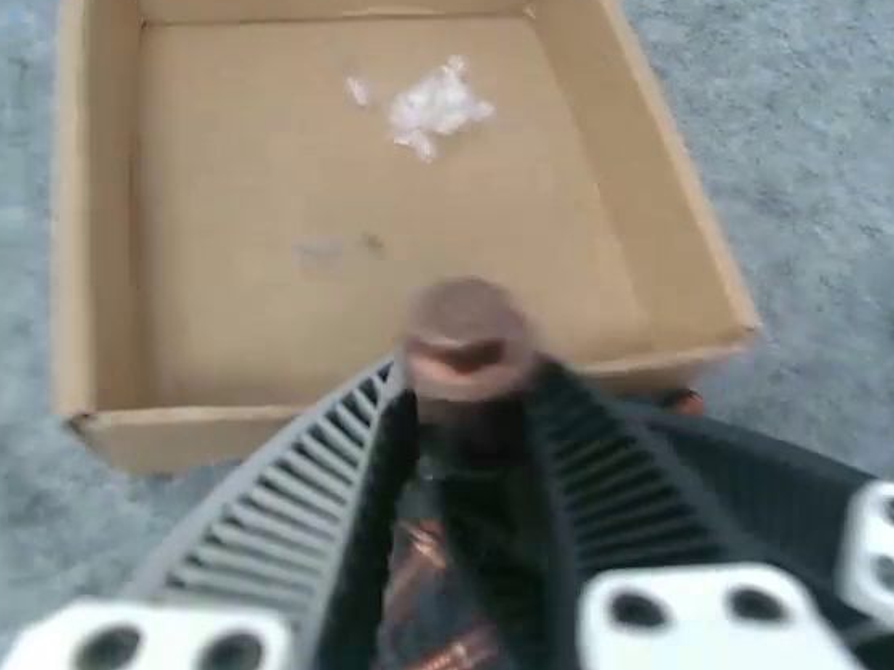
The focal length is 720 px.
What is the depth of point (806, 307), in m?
0.224
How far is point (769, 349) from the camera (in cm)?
21.5
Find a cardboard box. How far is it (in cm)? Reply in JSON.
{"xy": [216, 148], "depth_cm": 21.5}
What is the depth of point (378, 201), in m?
0.217
